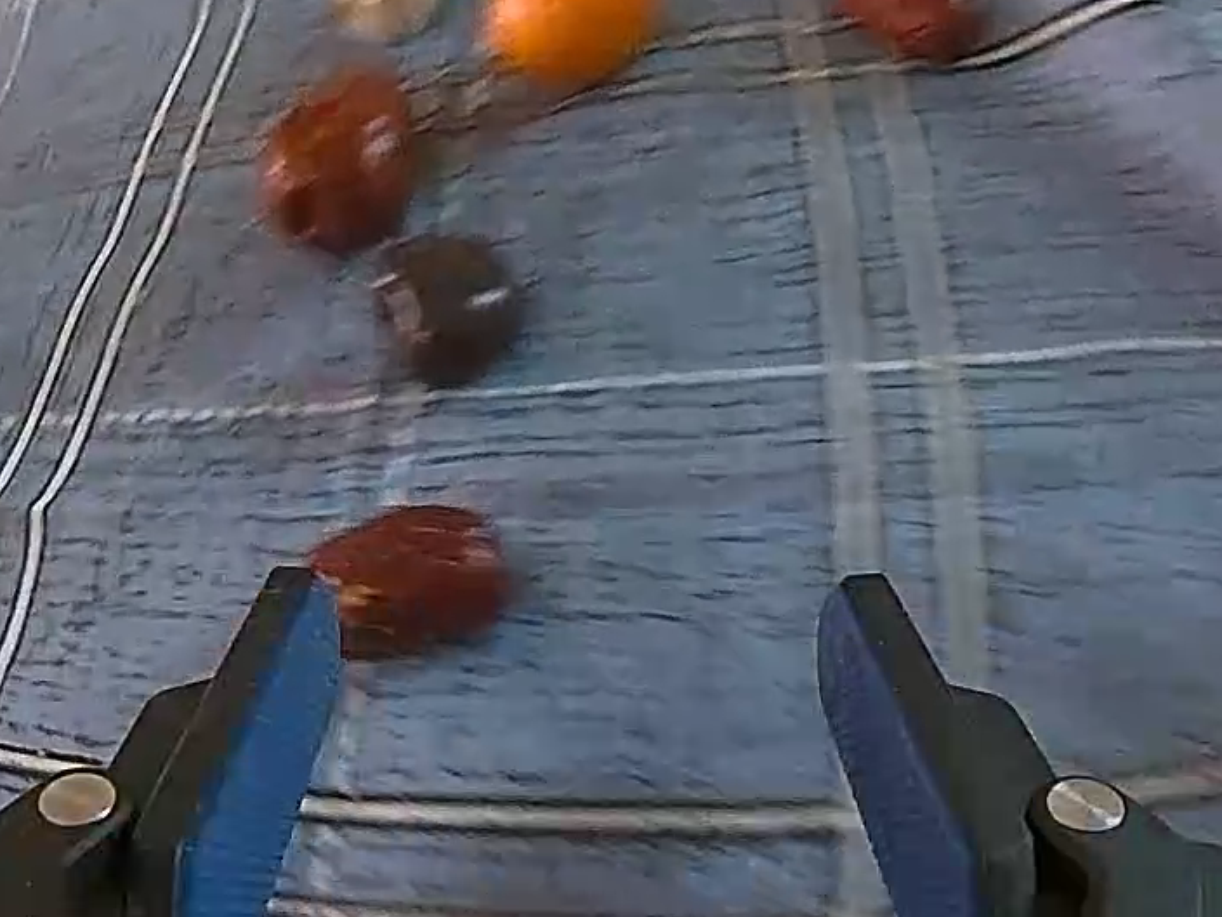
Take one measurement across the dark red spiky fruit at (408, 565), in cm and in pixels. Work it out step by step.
Physical span ≈ 2.1 cm
Edges: (387, 509), (440, 649)
Span in pixels = sqrt((440 - 387)^2 + (649 - 509)^2) = 150 px
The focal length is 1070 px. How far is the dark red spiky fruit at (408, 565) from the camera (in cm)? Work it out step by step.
Distance = focal length * physical span / span in pixels = 1070 * 2.1 / 150 = 15.0 cm
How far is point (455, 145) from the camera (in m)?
0.22
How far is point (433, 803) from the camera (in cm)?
13.4
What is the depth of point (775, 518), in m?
0.15
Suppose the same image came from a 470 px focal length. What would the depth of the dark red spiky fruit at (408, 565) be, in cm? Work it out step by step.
Distance = focal length * physical span / span in pixels = 470 * 2.1 / 150 = 6.6 cm
